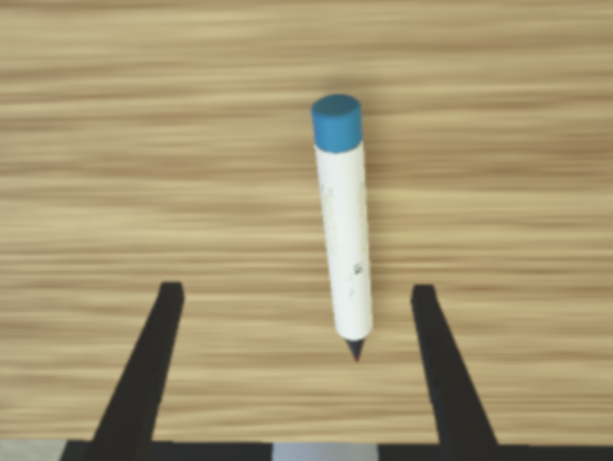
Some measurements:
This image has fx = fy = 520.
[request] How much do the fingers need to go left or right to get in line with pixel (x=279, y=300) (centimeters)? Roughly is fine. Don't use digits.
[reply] Left: one centimetre.
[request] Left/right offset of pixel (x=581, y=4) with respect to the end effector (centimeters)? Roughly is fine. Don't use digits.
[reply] Right: nine centimetres.
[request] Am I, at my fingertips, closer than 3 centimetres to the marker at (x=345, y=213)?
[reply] Nope.
